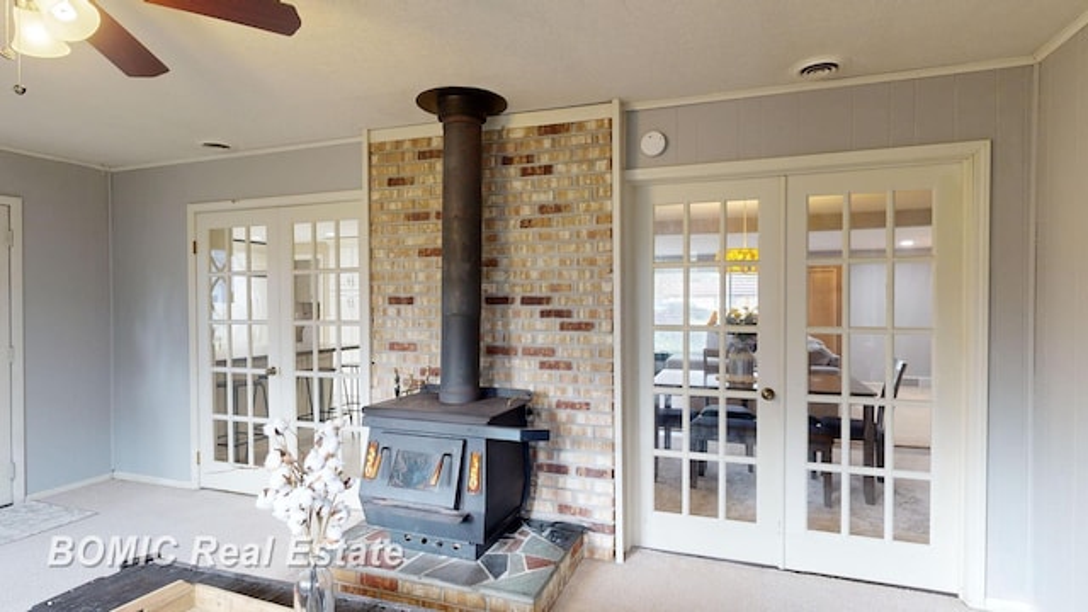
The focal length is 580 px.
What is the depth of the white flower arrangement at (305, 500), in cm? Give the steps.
Edge pixels: (324, 421), (324, 563)
Physical size ≈ 34.7 cm
Size in the image = 563 − 421 = 142 px
Depth = focal length × physical size ÷ size in the image = 580 × 34.7 ÷ 142 = 141.7 cm
